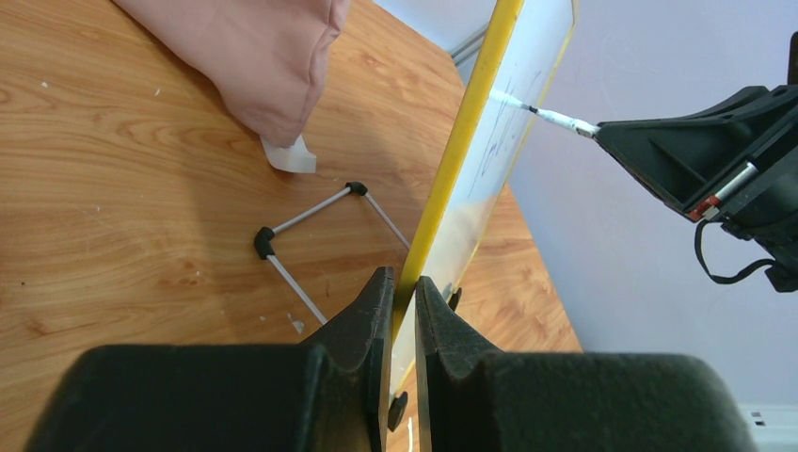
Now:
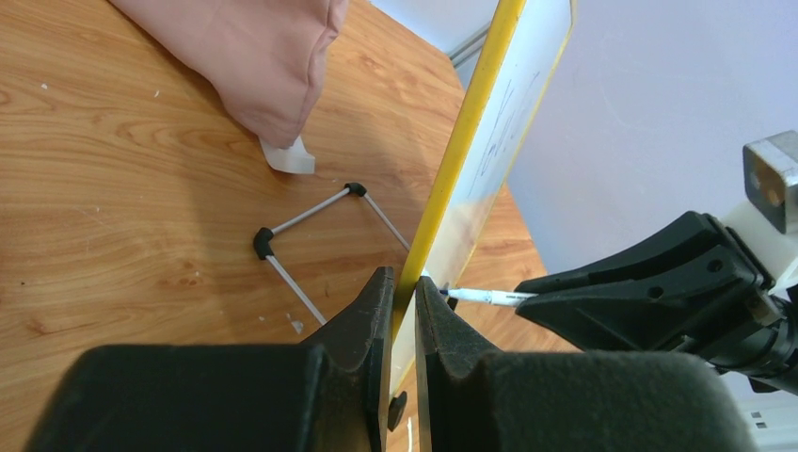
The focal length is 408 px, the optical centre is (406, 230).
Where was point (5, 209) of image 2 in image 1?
[5, 208]
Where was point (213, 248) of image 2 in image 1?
[214, 247]
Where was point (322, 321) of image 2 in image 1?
[322, 321]
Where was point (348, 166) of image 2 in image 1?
[349, 165]
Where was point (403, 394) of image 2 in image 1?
[404, 394]
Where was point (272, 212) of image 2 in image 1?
[273, 211]
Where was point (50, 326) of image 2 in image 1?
[50, 326]
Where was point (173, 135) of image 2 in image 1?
[174, 133]
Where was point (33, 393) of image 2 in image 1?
[33, 393]
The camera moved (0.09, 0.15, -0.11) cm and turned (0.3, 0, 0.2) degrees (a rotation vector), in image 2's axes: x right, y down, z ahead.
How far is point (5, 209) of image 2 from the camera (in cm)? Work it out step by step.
Match in image 1: (5, 208)
Lens distortion: small
Corrected for the turn = (5, 208) rotated by (-0.3, 0, -0.2) degrees = (5, 212)
Shift in y = 212 − 209 = 3 px, too small to triangulate
Estimated depth ≈ 19.3 cm
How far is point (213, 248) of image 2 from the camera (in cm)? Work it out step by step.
Match in image 1: (214, 247)
Lens distortion: small
Corrected for the turn = (214, 247) rotated by (-0.3, 0, -0.2) degrees = (214, 250)
Shift in y = 250 − 248 = 2 px, too small to triangulate
Estimated depth ≈ 26.8 cm
